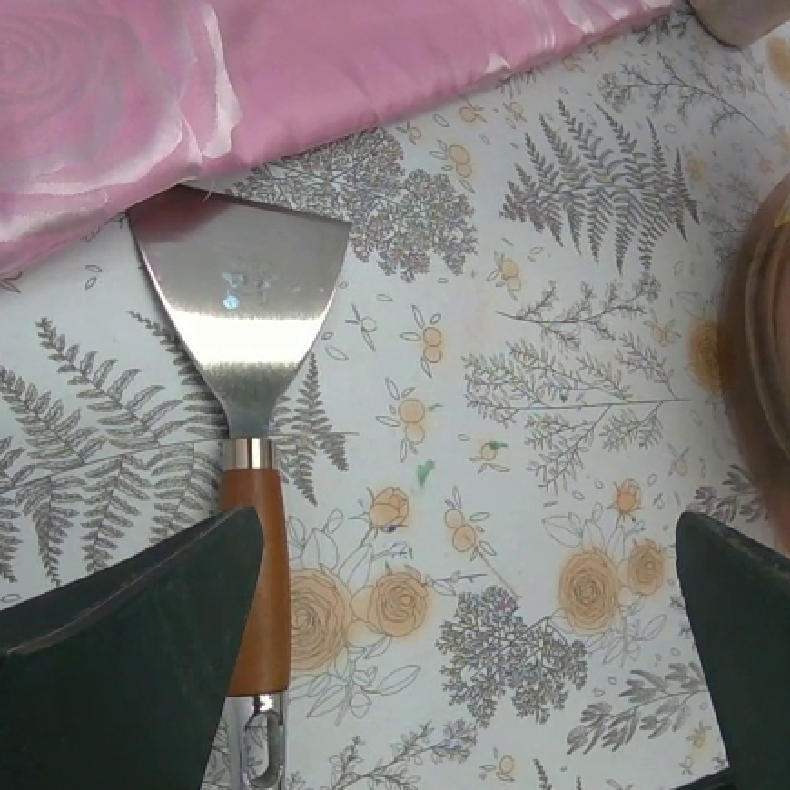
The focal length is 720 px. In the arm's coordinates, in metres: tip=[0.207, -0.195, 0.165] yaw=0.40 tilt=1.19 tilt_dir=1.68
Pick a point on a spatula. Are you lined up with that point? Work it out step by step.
Spatula: pixel (242, 271)
Where the gripper would land if it went straight down: (243, 558)
Error right in the picture ≈ -0.012 m
Error up in the picture ≈ 0.109 m
Picture right, in the arm's axes = (cos(yaw), sin(yaw)) = (cos(0.40), sin(0.40)) = (0.921, 0.389)
Picture up, in the arm's axes = (-sin(yaw), cos(yaw)) = (-0.389, 0.921)
Move = error right * picture right + error up * picture up = -0.012 * (0.921, 0.389) + 0.109 * (-0.389, 0.921) = (-0.053, 0.096) m
New position = tip + move = (0.207, -0.195) + (-0.053, 0.096) = (0.154, -0.099) m
Distance to move = sqrt((-0.053)^2 + 0.096^2) = 0.110 m
Lined up (within 0.02 m)? 0.110 >= 0.02, so no
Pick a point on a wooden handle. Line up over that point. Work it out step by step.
Wooden handle: pixel (262, 661)
Where the gripper would land if it went straight down: (243, 558)
Error right in the picture ≈ 0.000 m
Error up in the picture ≈ -0.035 m
Picture right, in the arm's axes = (cos(yaw), sin(yaw)) = (cos(0.40), sin(0.40)) = (0.921, 0.389)
Picture up, in the arm's axes = (-sin(yaw), cos(yaw)) = (-0.389, 0.921)
Move = error right * picture right + error up * picture up = 0.000 * (0.921, 0.389) + (-0.035) * (-0.389, 0.921) = (0.014, -0.032) m
New position = tip + move = (0.207, -0.195) + (0.014, -0.032) = (0.221, -0.227) m
Distance to move = sqrt(0.014^2 + (-0.032)^2) = 0.035 m
Lined up before moving (within 0.02 m)? 0.035 >= 0.02, so no
